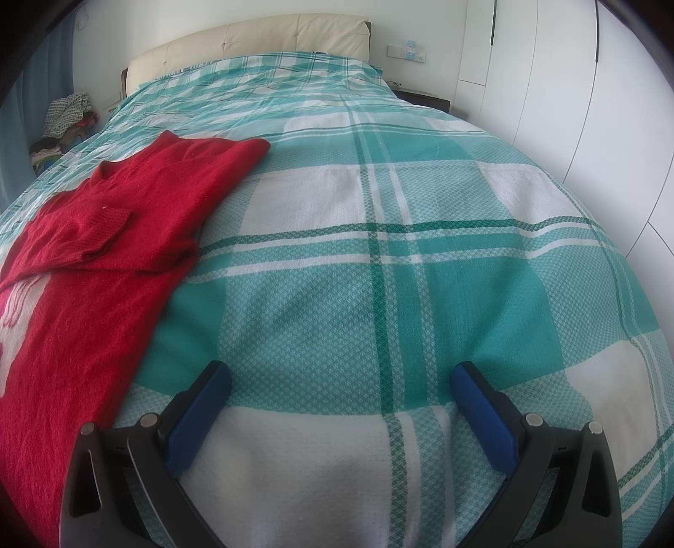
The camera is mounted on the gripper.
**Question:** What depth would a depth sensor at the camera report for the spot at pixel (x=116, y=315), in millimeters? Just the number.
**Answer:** 97

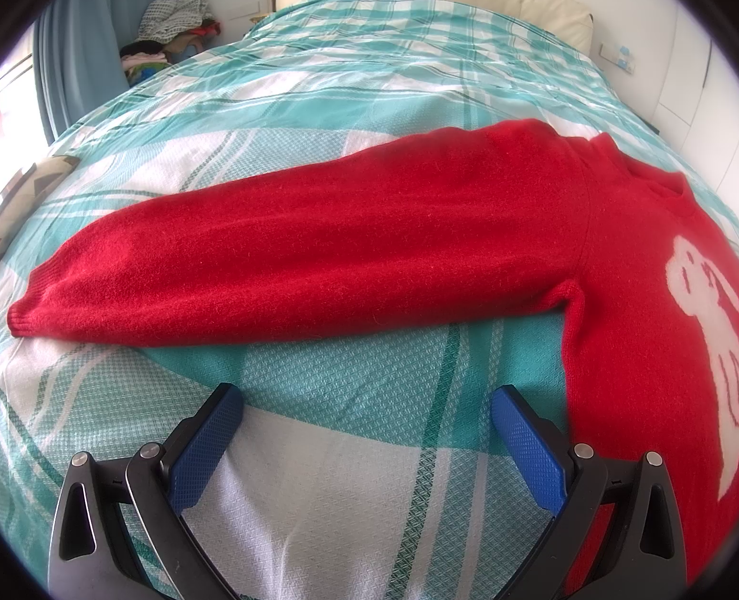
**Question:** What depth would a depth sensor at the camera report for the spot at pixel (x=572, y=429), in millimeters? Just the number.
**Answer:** 83

